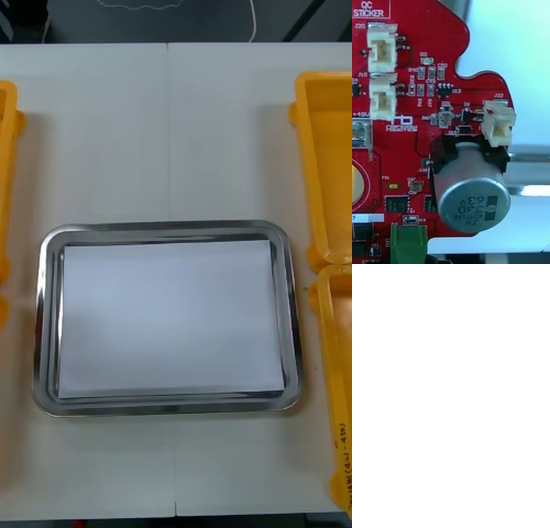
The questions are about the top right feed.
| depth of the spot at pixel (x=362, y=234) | 10.8cm |
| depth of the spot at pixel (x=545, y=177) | 30.5cm |
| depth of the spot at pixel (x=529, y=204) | 35.3cm |
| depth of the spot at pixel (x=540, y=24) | 24.4cm |
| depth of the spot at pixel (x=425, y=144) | 9.5cm |
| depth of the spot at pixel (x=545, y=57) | 26.0cm |
